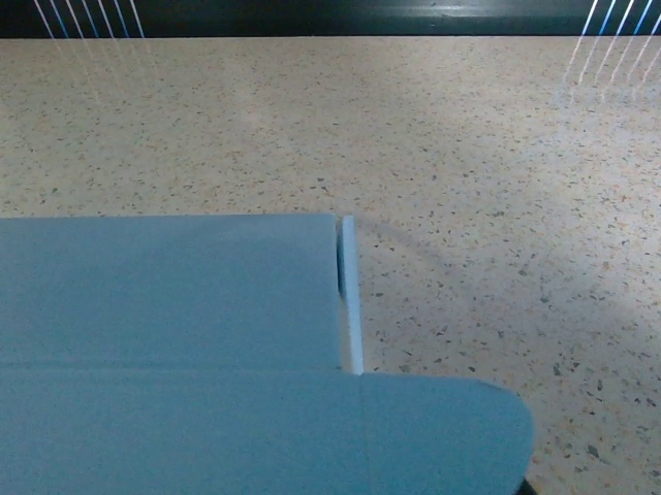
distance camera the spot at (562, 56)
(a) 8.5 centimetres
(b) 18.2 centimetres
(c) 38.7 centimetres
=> c
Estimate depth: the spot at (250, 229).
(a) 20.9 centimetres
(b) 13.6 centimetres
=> a
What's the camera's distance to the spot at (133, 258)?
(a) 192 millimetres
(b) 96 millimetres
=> a
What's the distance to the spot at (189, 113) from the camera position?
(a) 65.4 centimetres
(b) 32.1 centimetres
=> b
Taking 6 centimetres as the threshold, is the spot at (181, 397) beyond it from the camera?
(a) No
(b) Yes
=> b
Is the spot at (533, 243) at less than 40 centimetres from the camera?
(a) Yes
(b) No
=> a
